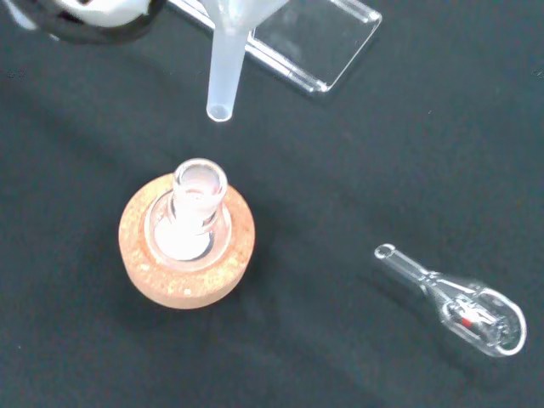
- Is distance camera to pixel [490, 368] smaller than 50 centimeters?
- Yes
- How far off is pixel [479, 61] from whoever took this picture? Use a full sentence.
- The distance between the lens and pixel [479, 61] is 44.9 centimeters.
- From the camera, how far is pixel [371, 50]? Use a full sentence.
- Pixel [371, 50] sits 43.1 centimeters from the camera.
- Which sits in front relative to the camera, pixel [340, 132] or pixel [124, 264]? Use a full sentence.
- Between pixel [124, 264] and pixel [340, 132], the nearer to the camera turns out to be pixel [124, 264].
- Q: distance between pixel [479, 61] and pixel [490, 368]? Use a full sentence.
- In the real scene, pixel [479, 61] and pixel [490, 368] are separated by 25.7 centimeters, point to point.
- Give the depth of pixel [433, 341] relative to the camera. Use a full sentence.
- The distance from the camera to pixel [433, 341] is 33.8 centimeters.
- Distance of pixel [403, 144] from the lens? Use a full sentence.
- The camera is separated from pixel [403, 144] by 39.7 centimeters.
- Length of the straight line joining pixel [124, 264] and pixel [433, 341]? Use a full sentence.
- The straight-line distance between pixel [124, 264] and pixel [433, 341] is 20.3 centimeters.
